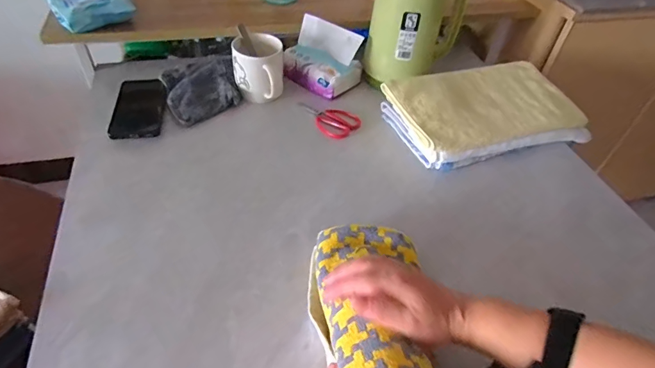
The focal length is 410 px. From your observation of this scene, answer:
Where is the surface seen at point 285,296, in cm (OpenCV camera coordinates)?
(-4.9, 13.1, 48.2)

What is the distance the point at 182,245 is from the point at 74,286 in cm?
12.1

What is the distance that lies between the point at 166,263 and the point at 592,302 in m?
0.518

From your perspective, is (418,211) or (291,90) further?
(291,90)

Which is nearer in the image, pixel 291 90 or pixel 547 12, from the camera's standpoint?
pixel 291 90

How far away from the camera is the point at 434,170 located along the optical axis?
0.653 m

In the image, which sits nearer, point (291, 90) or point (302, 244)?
point (302, 244)

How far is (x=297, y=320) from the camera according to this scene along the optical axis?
0.462 m

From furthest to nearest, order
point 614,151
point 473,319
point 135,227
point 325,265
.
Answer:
point 614,151 > point 135,227 > point 325,265 > point 473,319

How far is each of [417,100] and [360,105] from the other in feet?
0.394

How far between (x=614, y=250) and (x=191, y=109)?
0.670m

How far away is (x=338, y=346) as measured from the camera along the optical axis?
1.213 ft

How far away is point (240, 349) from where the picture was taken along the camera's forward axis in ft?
1.418

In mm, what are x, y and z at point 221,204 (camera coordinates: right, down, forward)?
(-145, 28, 566)

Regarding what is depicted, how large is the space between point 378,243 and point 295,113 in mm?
317

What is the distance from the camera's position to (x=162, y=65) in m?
0.779

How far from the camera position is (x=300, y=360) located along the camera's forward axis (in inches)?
16.82

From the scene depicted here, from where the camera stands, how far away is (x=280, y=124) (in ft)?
2.312

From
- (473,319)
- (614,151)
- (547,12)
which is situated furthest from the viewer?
(614,151)

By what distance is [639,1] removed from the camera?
109.1 centimetres

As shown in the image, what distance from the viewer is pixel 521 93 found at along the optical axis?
735mm

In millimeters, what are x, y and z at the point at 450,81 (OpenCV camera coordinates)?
(216, -181, 726)

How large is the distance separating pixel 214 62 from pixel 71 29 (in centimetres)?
23.1
